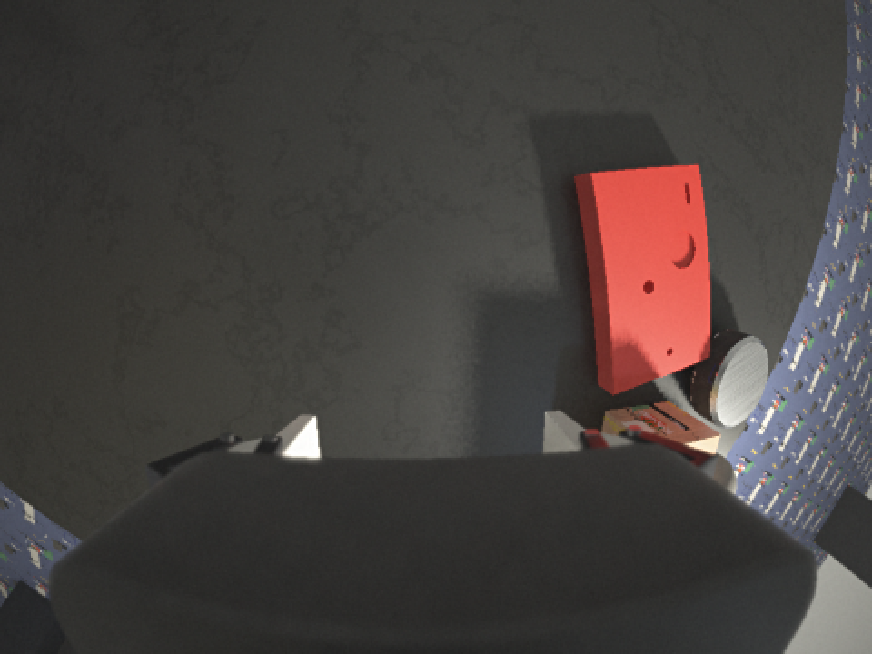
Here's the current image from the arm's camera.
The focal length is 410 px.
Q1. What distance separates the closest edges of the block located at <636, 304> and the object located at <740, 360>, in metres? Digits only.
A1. 0.006

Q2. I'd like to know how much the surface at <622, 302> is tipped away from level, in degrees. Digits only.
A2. 0

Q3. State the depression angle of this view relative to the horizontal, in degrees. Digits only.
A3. 73

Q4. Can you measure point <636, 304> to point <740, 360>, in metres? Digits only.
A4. 0.124

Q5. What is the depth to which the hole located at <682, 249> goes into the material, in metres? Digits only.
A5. 0.003

